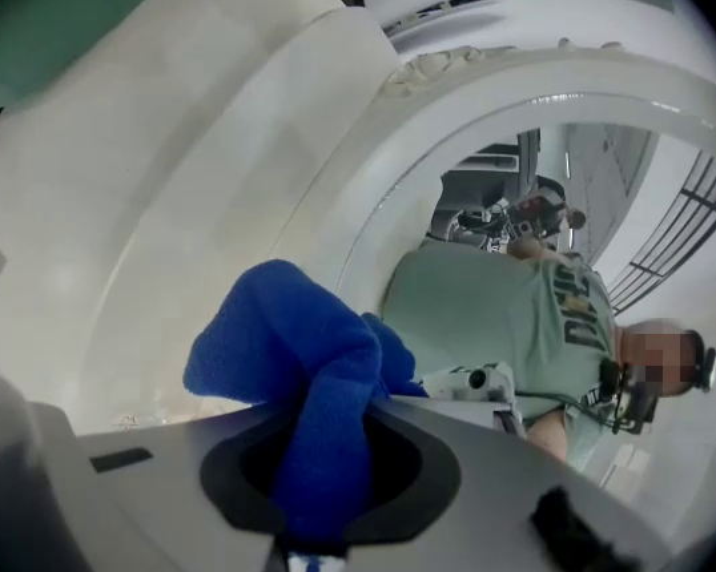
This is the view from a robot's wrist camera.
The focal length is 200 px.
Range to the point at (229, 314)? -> 9.1 centimeters
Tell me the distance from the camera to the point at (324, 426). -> 6.9 centimeters
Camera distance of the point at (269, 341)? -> 9.2 centimeters
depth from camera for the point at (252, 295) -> 9.4 centimeters
